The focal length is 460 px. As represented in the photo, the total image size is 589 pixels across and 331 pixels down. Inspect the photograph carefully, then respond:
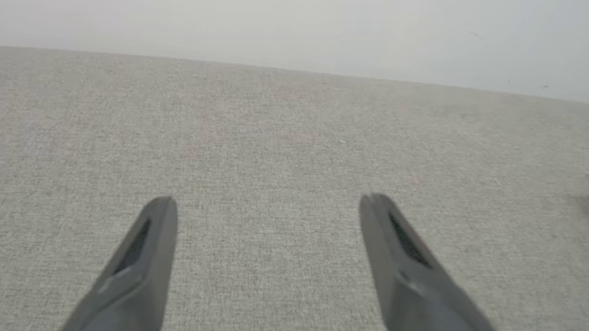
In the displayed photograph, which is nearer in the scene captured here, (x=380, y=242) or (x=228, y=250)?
(x=380, y=242)

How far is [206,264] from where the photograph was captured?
24.1cm

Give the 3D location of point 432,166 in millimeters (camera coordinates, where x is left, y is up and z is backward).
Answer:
(-101, 0, -347)

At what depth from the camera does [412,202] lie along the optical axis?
30.8 centimetres

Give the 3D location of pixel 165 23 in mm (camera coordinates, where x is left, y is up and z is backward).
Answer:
(178, 196, -618)

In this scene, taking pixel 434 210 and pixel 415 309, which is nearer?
pixel 415 309

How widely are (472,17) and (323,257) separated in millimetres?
571

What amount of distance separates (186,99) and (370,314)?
0.772ft

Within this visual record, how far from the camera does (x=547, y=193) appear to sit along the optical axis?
344 mm

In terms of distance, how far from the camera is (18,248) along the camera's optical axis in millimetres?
232

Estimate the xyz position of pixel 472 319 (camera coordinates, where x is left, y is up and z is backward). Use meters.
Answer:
(-0.027, -0.023, -0.072)

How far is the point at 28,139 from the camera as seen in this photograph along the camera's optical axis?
305 mm

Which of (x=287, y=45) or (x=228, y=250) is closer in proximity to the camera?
(x=228, y=250)

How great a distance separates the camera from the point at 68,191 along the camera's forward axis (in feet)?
0.884

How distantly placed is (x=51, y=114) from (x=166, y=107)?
0.085 m

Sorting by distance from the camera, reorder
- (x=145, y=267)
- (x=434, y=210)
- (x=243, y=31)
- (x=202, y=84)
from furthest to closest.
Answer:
(x=243, y=31) → (x=202, y=84) → (x=434, y=210) → (x=145, y=267)

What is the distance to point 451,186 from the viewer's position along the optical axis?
1.084 feet

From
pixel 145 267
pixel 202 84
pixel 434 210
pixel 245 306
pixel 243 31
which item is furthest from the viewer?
pixel 243 31

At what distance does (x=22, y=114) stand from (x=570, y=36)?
78.4cm

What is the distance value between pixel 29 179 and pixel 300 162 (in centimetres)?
17.3

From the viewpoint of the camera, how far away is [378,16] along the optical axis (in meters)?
0.665

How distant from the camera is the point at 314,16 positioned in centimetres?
64.8

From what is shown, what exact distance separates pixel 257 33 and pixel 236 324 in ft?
1.657
